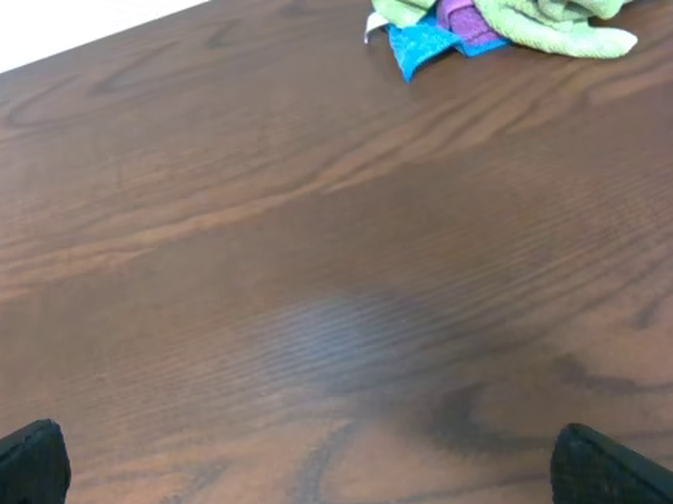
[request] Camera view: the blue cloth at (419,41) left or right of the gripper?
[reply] right
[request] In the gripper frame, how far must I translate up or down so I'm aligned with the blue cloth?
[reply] up by 3 in
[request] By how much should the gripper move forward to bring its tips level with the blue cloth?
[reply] approximately 17 in
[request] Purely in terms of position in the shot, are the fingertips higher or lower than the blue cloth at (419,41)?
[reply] lower
